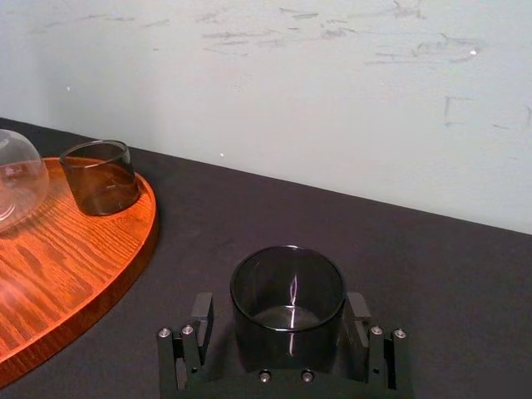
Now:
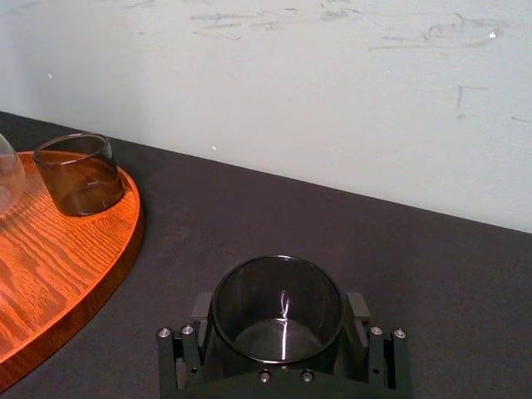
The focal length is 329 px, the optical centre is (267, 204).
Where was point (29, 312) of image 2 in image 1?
[60, 297]
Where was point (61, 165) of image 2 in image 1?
[85, 168]
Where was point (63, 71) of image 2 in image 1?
[81, 83]
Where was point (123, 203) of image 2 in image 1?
[139, 204]
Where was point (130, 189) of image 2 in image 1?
[145, 192]
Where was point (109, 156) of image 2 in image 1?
[127, 161]
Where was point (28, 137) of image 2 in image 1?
[47, 145]
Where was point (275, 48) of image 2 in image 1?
[279, 63]
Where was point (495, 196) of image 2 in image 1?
[482, 197]
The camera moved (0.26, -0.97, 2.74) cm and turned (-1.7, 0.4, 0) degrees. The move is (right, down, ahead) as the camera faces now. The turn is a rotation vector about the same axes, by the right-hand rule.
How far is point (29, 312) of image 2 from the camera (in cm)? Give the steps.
Match in image 1: (60, 297)
Lens distortion: small
Corrected for the turn = (60, 297) rotated by (1.7, -0.4, 0) degrees = (58, 287)
Shift in x = 58 − 29 = 29 px
Pixels from centre = 58 − 267 = -209 px
Depth = (focal length × move right − pixels from centre × move ahead) / shift = (329 × 0.26 − (-209) × 2.74) / 29 = (85.54 − (-572.66)) / 29 = 658.2 / 29 = 22.7 cm
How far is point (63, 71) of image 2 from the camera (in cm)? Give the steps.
Match in image 1: (81, 83)
Lens distortion: small
Corrected for the turn = (81, 83) rotated by (1.7, -0.4, 0) degrees = (76, 71)
Shift in x = 76 − 63 = 13 px
Pixels from centre = 76 − 267 = -191 px
Depth = (focal length × move right − pixels from centre × move ahead) / shift = (329 × 0.26 − (-191) × 2.74) / 13 = (85.54 − (-523.34)) / 13 = 608.88 / 13 = 46.8 cm
